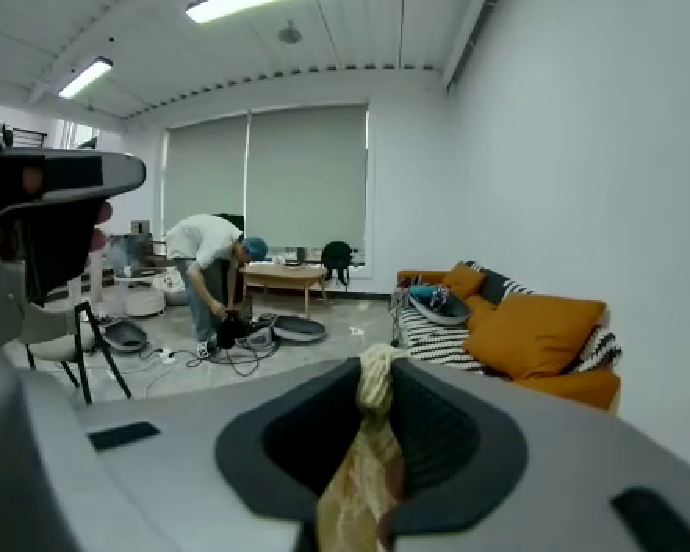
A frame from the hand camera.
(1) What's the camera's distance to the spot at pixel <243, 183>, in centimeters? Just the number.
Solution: 335.5
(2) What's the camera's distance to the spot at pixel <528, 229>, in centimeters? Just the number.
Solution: 109.1
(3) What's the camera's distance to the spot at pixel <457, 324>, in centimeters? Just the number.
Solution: 133.2
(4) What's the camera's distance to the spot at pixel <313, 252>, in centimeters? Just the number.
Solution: 341.2
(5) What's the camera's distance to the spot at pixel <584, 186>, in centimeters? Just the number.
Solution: 62.3
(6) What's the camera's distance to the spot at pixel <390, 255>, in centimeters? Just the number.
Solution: 302.3
